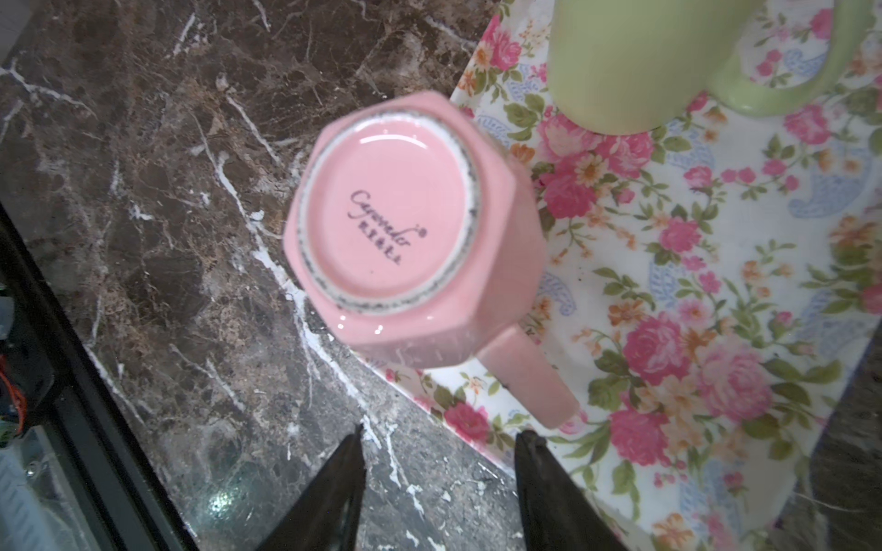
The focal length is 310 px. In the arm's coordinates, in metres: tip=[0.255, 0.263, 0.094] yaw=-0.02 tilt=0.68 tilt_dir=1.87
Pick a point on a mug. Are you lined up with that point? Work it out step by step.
Mug: at (415, 242)
Where the gripper would land if it went straight down: (476, 397)
Offset right in the picture: about 0.003 m
Offset up in the picture: about 0.052 m
Picture right, in the arm's axes = (cos(yaw), sin(yaw)) = (cos(-0.02), sin(-0.02)) = (1.000, -0.020)
Picture up, in the arm's axes = (-sin(yaw), cos(yaw)) = (0.020, 1.000)
Move = offset right * picture right + offset up * picture up = 0.003 * (1.000, -0.020) + 0.052 * (0.020, 1.000) = (0.004, 0.052) m
Goal = tip + move = (0.255, 0.263) + (0.004, 0.052) = (0.259, 0.315) m
Length of the move = sqrt(0.004^2 + 0.052^2) = 0.052 m
Lined up (within 0.02 m)? 0.052 >= 0.02, so no
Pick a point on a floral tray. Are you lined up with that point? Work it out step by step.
Floral tray: at (703, 318)
Where the gripper would land if it went straight down: (476, 397)
Offset right in the picture: about 0.111 m
Offset up in the picture: about 0.040 m
Picture right, in the arm's axes = (cos(yaw), sin(yaw)) = (cos(-0.02), sin(-0.02)) = (1.000, -0.020)
Picture up, in the arm's axes = (-sin(yaw), cos(yaw)) = (0.020, 1.000)
Move = offset right * picture right + offset up * picture up = 0.111 * (1.000, -0.020) + 0.040 * (0.020, 1.000) = (0.112, 0.038) m
Goal = tip + move = (0.255, 0.263) + (0.112, 0.038) = (0.367, 0.301) m
Length of the move = sqrt(0.112^2 + 0.038^2) = 0.118 m
Lined up (within 0.02 m)? 0.118 >= 0.02, so no
